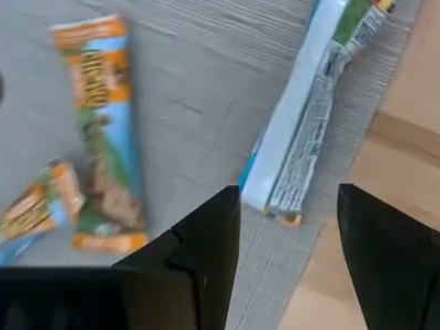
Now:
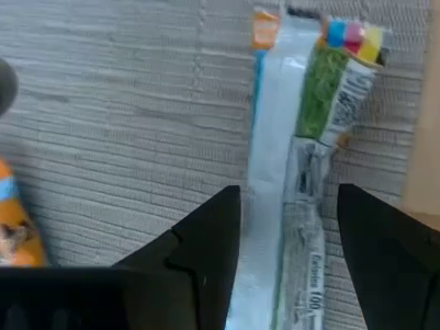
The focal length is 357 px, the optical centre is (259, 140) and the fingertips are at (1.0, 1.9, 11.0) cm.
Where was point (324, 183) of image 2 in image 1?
[339, 75]
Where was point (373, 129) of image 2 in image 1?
[374, 57]
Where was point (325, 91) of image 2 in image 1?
[355, 18]
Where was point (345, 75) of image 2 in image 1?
[368, 12]
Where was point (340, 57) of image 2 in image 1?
[368, 2]
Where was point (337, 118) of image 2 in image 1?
[357, 36]
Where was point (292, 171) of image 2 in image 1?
[325, 58]
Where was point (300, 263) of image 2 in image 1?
[311, 122]
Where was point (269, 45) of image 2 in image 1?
out of view
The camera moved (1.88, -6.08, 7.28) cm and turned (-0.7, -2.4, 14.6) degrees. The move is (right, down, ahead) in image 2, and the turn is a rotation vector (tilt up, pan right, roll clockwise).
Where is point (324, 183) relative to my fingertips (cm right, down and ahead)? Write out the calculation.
Same point in image 1: (339, 75)
Lens distortion: small
With the camera's turn undone = (339, 75) rotated by (0.7, 2.4, -14.6) degrees = (335, 50)
Parallax in y = 50 − 183 = -133 px
Pixels from centre = 50 − 140 = -90 px
Depth = (focal length × move down − pixels from centre × move ahead) ÷ parallax = (357 × (-6.08) − (-90) × 7.28) ÷ (-133) = (-2170.56 − (-655.2)) ÷ (-133) = -1515.36 ÷ (-133) = 11.4 cm
Right of the camera = (x − centre x) × depth ÷ focal length = (324 − 259) × 11.4 ÷ 357 = 2.1 cm
Down from the camera = (y − centre y) × depth ÷ focal length = (183 − 140) × 11.4 ÷ 357 = 1.4 cm
Offset = (right, down, depth) − fingertips = (2.1, 1.4, 11.4) − (1.0, 1.9, 11.0) = (1.1, -0.5, 0.4) cm
Would the fingertips close on that exact spot? maybe
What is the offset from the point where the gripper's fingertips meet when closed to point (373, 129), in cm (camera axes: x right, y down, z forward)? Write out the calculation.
Same point in image 1: (374, 57)
Lens distortion: small
With the camera's turn undone = (374, 57) rotated by (0.7, 2.4, -14.6) degrees = (365, 23)
Parallax in y = 23 − 129 = -106 px
Pixels from centre = 23 − 140 = -117 px
Depth = (focal length × move down − pixels from centre × move ahead) ÷ parallax = (357 × (-6.08) − (-117) × 7.28) ÷ (-106) = (-2170.56 − (-851.76)) ÷ (-106) = -1318.8 ÷ (-106) = 12.4 cm
Right of the camera = (x − centre x) × depth ÷ focal length = (373 − 259) × 12.4 ÷ 357 = 4.0 cm
Down from the camera = (y − centre y) × depth ÷ focal length = (129 − 140) × 12.4 ÷ 357 = -0.4 cm
Offset = (right, down, depth) − fingertips = (4.0, -0.4, 12.4) − (1.0, 1.9, 11.0) = (3.0, -2.3, 1.4) cm
Would the fingertips close on that exact spot? no
